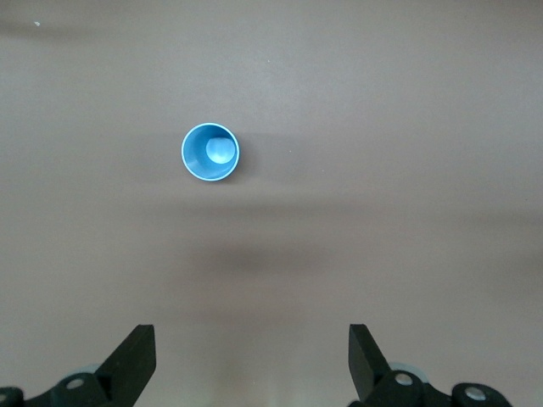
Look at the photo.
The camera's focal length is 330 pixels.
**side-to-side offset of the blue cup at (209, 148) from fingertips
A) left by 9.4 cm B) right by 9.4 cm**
A)

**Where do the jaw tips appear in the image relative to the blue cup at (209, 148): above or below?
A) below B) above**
A)

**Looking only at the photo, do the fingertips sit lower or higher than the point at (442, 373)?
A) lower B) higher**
B)

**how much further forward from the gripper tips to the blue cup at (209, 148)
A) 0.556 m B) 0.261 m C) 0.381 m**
C)

